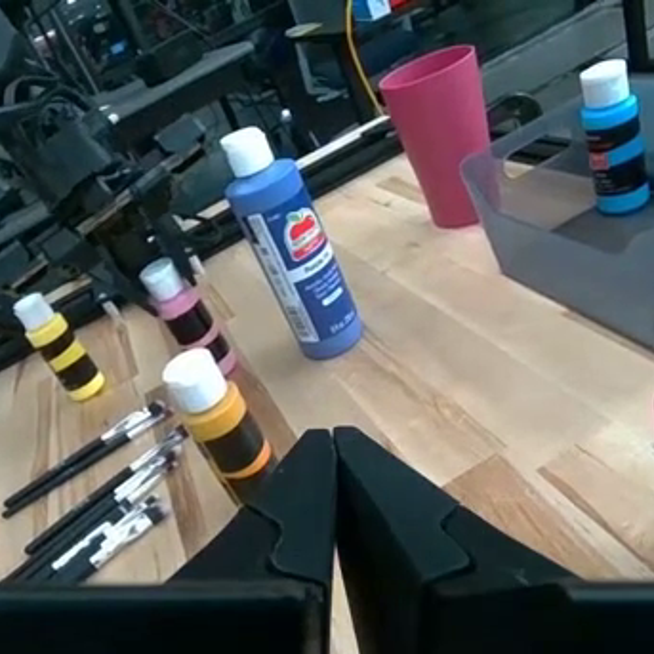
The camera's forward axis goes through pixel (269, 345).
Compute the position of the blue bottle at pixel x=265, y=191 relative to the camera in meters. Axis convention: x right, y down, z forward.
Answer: (-0.011, -0.096, 0.385)
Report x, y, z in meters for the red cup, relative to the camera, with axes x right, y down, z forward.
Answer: (0.111, -0.193, 0.461)
